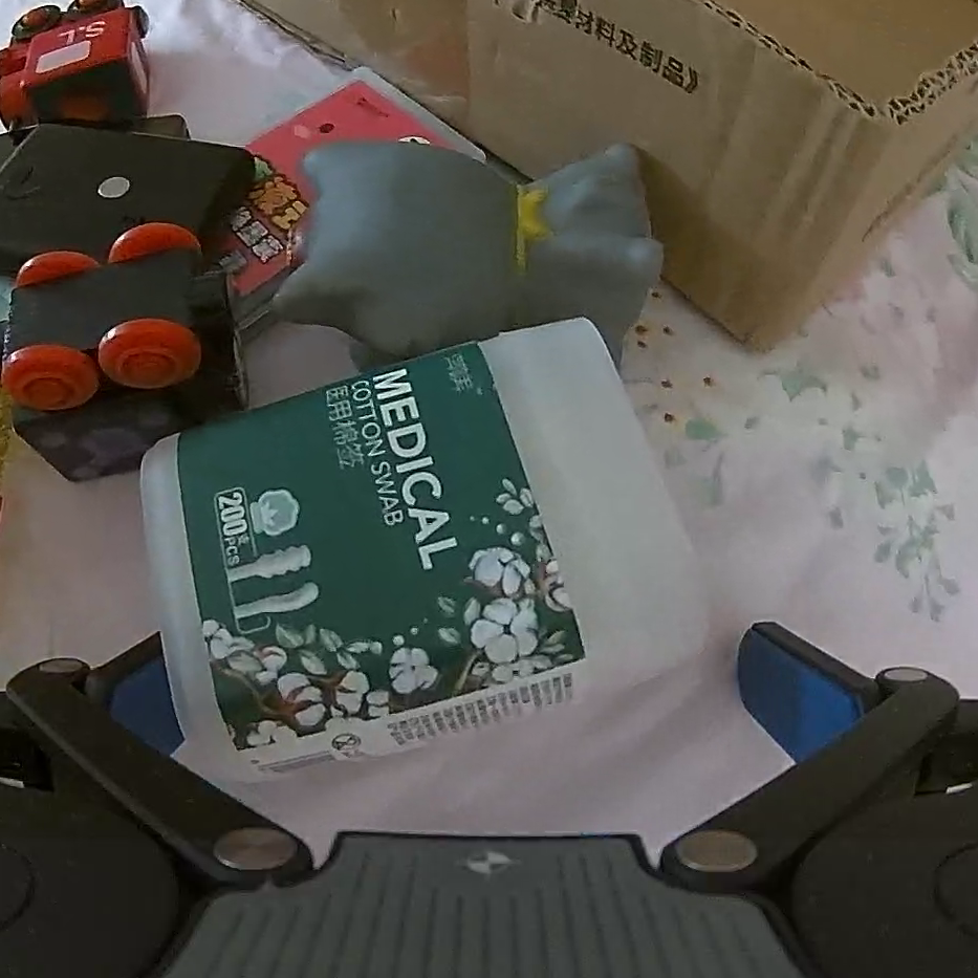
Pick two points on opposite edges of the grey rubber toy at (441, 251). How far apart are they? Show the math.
True size ≈ 7.0 cm
Edge pixels: (300, 251), (663, 251)
Size in the image = 663 - 300 = 363 px
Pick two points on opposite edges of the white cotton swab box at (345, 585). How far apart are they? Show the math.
True size ≈ 8.1 cm
Edge pixels: (161, 635), (671, 499)
Size in the image = √((671 - 161)² + (635 - 499)²) = 528 px
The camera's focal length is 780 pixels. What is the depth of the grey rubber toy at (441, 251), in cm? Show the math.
Depth = focal length · true size / size in the image = 780 · 7.0 / 363 = 15.0 cm
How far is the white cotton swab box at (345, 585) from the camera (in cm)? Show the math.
Depth = focal length · true size / size in the image = 780 · 8.1 / 528 = 12.0 cm
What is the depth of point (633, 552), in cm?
11.6
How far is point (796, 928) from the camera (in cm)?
4.5
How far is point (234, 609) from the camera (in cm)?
11.0
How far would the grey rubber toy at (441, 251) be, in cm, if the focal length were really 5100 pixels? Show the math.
Depth = focal length · true size / size in the image = 5100 · 7.0 / 363 = 98.3 cm
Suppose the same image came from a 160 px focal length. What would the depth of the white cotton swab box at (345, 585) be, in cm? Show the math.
Depth = focal length · true size / size in the image = 160 · 8.1 / 528 = 2.5 cm
